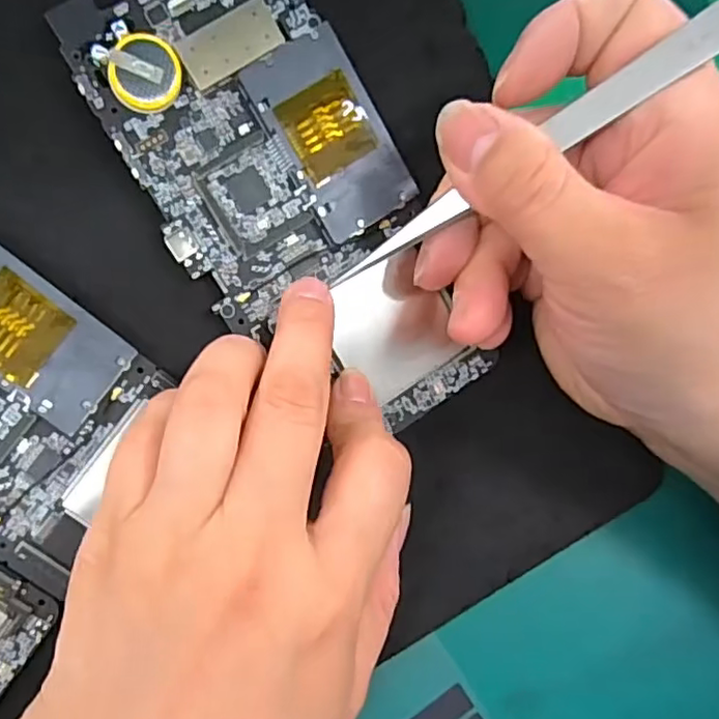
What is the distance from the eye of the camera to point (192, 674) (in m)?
0.139

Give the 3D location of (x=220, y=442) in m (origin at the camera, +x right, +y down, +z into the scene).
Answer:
(-0.034, 0.020, 0.153)

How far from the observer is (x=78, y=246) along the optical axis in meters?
0.188

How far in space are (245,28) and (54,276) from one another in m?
0.091

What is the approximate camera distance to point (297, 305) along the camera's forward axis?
186 mm

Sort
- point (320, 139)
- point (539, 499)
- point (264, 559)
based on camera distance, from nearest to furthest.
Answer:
point (264, 559), point (320, 139), point (539, 499)

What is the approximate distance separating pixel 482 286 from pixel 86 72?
0.416 ft

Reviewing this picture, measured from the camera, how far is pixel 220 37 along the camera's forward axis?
191 millimetres

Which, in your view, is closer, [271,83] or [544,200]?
[544,200]

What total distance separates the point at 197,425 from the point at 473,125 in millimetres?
104

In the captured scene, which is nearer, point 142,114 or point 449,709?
point 142,114

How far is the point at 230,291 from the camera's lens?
0.197 m

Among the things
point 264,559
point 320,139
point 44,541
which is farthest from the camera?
point 320,139

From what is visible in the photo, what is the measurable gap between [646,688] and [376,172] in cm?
20.5

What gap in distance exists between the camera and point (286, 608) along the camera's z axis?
0.145 metres

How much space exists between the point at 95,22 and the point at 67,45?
1.0cm

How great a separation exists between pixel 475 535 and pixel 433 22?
0.543ft

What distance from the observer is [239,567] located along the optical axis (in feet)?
0.473

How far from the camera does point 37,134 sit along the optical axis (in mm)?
188

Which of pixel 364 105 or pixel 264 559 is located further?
pixel 364 105

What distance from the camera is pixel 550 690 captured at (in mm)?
227

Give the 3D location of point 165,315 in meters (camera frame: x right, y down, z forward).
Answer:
(-0.060, -0.013, 0.194)

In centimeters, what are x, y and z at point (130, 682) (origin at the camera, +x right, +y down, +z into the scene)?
(-5.4, 7.6, 13.9)
